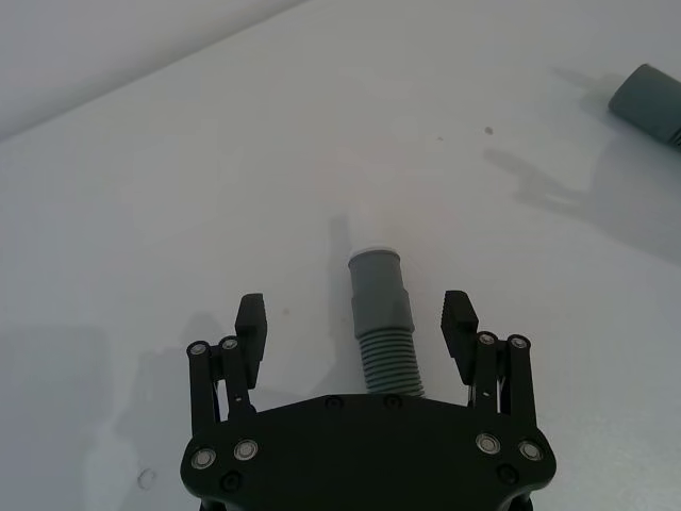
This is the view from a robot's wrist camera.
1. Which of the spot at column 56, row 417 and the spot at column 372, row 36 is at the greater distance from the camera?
the spot at column 372, row 36
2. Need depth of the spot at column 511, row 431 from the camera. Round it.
11 centimetres
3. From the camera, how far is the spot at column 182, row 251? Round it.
26 centimetres
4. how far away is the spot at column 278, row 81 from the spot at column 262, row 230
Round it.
13 centimetres
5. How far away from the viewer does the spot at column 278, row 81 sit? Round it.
32 centimetres
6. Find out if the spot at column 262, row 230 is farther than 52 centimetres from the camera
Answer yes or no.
no
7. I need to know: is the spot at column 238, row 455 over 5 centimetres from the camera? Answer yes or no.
yes
